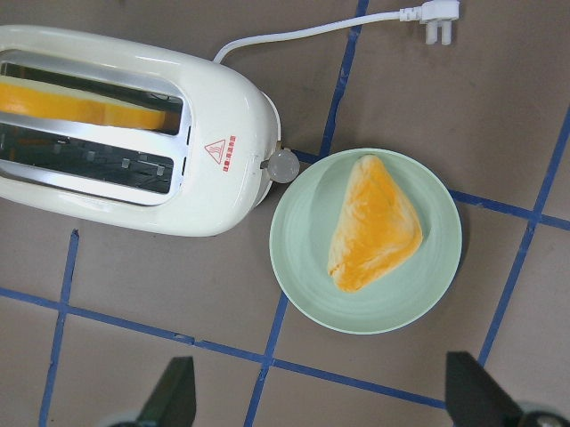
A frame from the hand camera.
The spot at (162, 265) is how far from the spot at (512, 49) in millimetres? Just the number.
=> 435
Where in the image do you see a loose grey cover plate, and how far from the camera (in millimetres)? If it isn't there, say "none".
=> none
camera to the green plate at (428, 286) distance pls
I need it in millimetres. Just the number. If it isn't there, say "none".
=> 446
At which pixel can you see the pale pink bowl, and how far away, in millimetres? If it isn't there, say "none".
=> none
